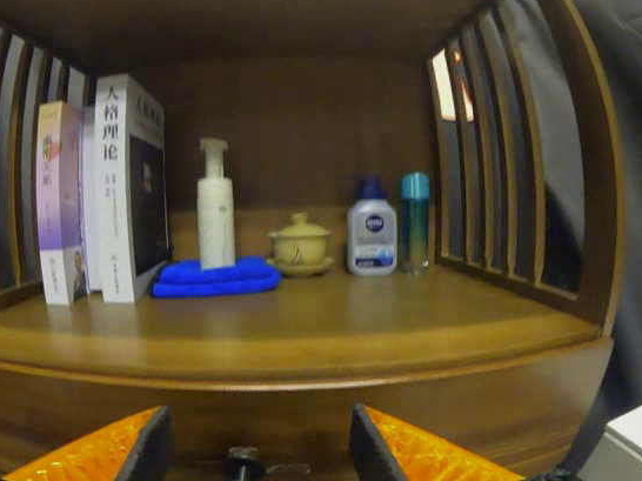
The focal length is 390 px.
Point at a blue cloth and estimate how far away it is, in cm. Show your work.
Location: (184, 282)
Edges: (157, 281), (278, 273)
Span in pixels = sqrt((278 - 157)^2 + (281 - 273)^2) = 121 px
Physical span: about 12.9 cm
Distance from the camera = focal length * physical span / span in pixels = 390 * 12.9 / 121 = 41.6 cm
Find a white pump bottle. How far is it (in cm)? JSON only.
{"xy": [215, 188], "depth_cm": 44.3}
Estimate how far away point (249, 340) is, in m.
0.27
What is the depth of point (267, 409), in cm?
20.8
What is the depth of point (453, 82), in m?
0.43
